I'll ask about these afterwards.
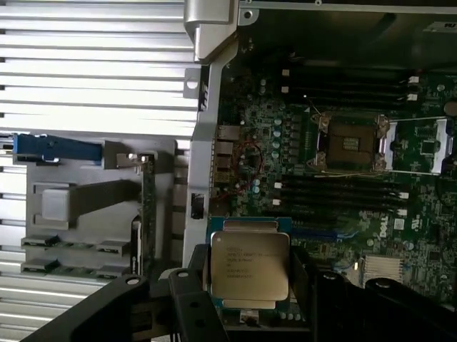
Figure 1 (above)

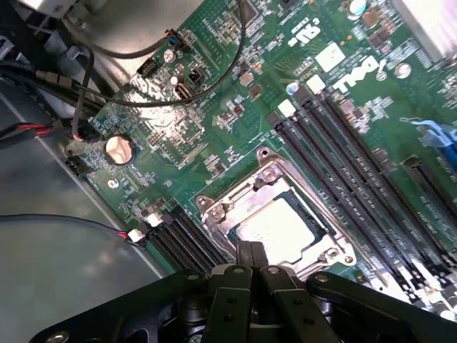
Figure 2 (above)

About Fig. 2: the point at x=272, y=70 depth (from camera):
17.5 cm
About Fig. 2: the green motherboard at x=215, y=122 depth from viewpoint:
18.9 cm
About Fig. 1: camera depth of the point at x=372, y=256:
35.0 cm
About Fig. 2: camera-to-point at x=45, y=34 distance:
19.4 cm
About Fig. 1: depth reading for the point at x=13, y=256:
41.5 cm
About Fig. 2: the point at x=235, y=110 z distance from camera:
18.4 cm
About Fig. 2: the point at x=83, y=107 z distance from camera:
21.0 cm
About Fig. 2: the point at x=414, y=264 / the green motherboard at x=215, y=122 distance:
16.4 cm
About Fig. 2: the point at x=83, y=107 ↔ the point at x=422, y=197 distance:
24.5 cm
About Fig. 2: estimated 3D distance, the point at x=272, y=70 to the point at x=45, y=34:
15.9 cm
